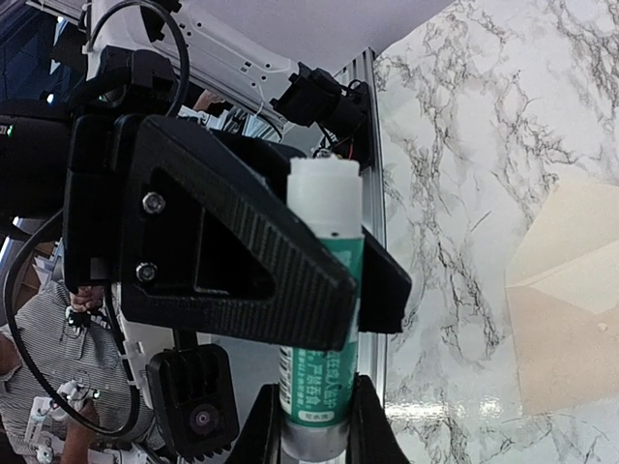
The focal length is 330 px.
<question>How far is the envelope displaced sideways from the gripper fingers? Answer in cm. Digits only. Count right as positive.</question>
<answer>20.8</answer>
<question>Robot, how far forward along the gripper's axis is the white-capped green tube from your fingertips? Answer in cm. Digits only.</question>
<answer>0.6</answer>
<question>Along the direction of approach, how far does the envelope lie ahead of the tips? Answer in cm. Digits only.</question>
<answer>10.9</answer>
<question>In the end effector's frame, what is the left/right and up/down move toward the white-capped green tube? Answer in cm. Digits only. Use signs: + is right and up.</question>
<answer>0.4, 6.5</answer>
